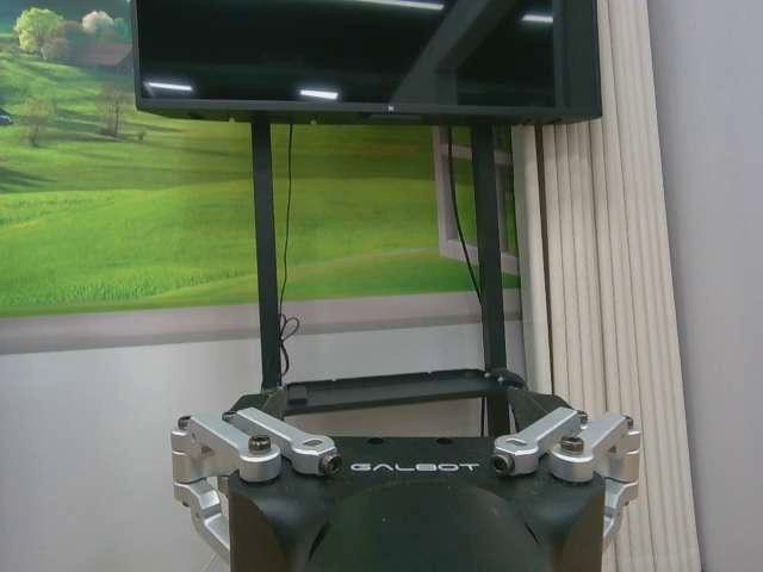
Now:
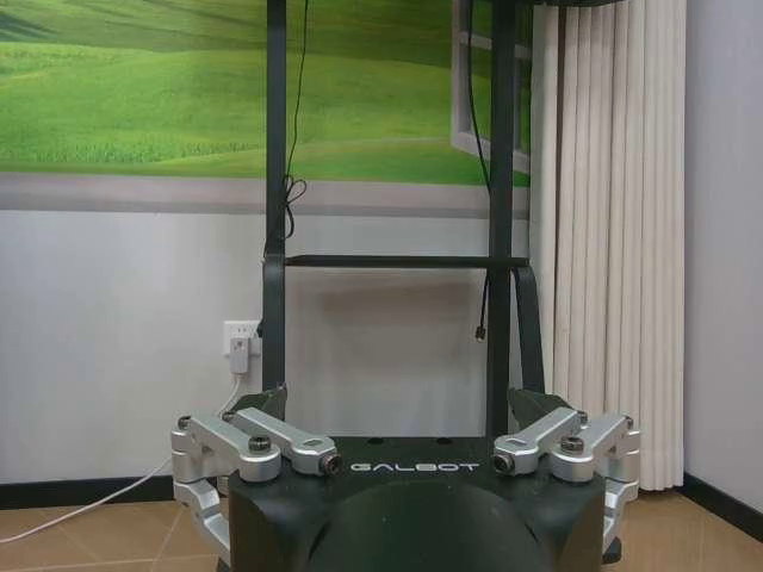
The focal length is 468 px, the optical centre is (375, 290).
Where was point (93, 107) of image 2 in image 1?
[89, 248]
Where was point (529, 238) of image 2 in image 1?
[524, 340]
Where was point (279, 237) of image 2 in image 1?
[276, 375]
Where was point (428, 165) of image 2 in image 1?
[419, 275]
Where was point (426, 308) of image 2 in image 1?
[425, 416]
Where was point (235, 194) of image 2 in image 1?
[230, 321]
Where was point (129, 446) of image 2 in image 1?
out of view
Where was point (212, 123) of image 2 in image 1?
[205, 253]
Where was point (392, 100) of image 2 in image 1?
[379, 216]
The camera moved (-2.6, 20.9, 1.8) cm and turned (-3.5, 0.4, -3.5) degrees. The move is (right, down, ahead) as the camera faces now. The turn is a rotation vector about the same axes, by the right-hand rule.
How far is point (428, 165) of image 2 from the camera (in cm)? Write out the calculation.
Same point in image 1: (419, 275)
Lens distortion: small
With the camera's turn undone = (419, 275) rotated by (3.5, -0.4, 3.5) degrees = (418, 249)
Shift in y = 249 − 165 = 84 px
Pixels from centre = 249 − 290 = -41 px
Depth = (focal length × move down − pixels from centre × move ahead) / shift = (468 × 20.9 − (-41) × 1.8) / 84 = (9781.2 − (-73.8)) / 84 = 9855 / 84 = 117.3 cm
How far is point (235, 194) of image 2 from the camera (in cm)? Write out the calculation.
Same point in image 1: (230, 321)
Lens distortion: small
With the camera's turn undone = (230, 321) rotated by (3.5, -0.4, 3.5) degrees = (226, 283)
Shift in y = 283 − 194 = 89 px
Pixels from centre = 283 − 290 = -7 px
Depth = (focal length × move down − pixels from centre × move ahead) / shift = (468 × 20.9 − (-7) × 1.8) / 89 = (9781.2 − (-12.6)) / 89 = 9793.8 / 89 = 110.0 cm
